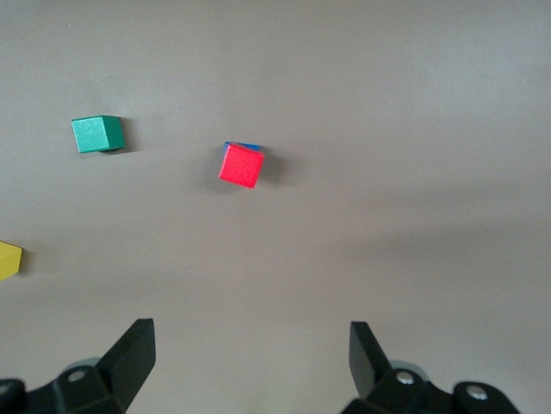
Query: Along the gripper frame's vertical axis, how far is the red block from where the gripper points? Answer in a sentence.
Result: The gripper-frame vertical offset from the gripper line to the red block comes out to 82mm up.
Query: For the next grasp on the red block, shift left or shift right? Answer in a sentence.
Result: Relative to the gripper, the red block is on the left.
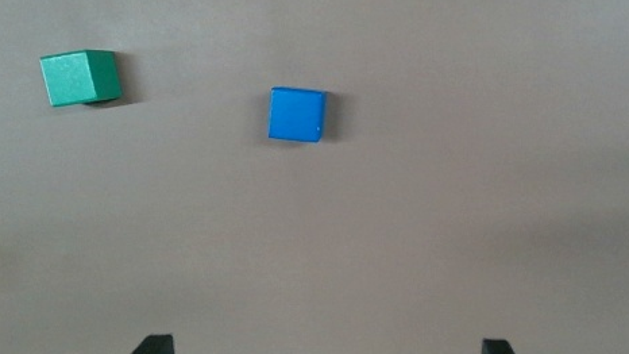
Query: Along the gripper frame's vertical axis, how far is the blue cube from where the gripper points? Answer in a sentence.
Result: The gripper-frame vertical offset from the gripper line to the blue cube comes out to 64mm up.
Query: For the next grasp on the blue cube, shift left or shift right? Answer in a sentence.
Result: Relative to the gripper, the blue cube is on the left.
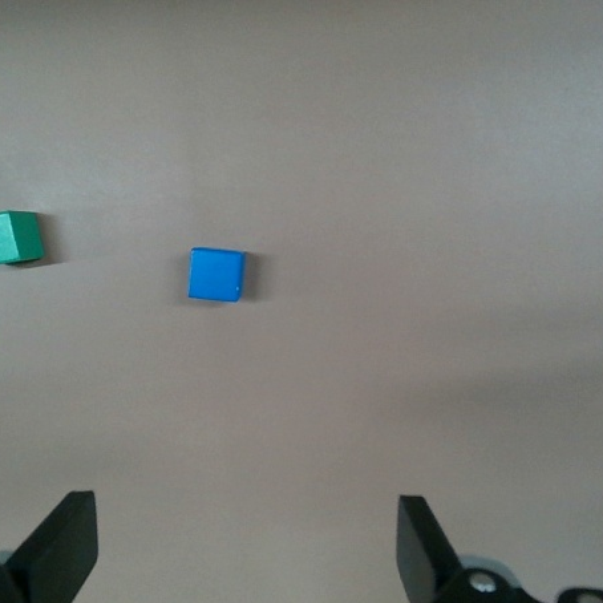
Query: Along the gripper frame's vertical axis, how far is the blue cube from where the gripper points? Answer in a sentence.
Result: The gripper-frame vertical offset from the gripper line to the blue cube comes out to 64mm up.
Query: For the next grasp on the blue cube, shift left or shift right? Answer in a sentence.
Result: Relative to the gripper, the blue cube is on the left.
